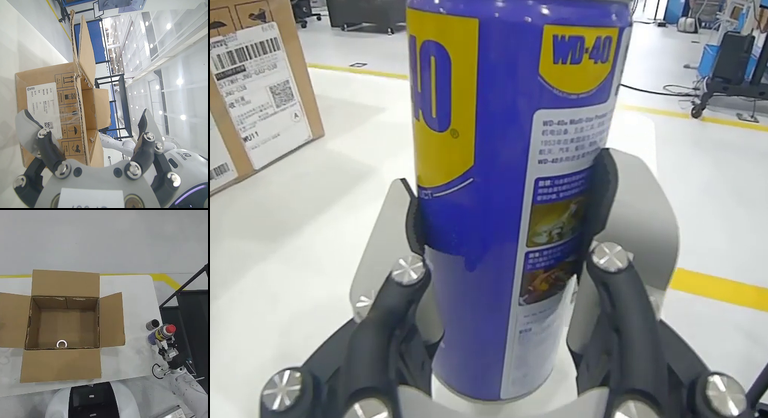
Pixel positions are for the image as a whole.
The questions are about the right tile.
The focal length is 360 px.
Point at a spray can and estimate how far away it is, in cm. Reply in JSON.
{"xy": [514, 83], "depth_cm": 8.2}
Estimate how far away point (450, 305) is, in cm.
11.8
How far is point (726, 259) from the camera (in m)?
1.159
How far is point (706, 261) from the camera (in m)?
1.153
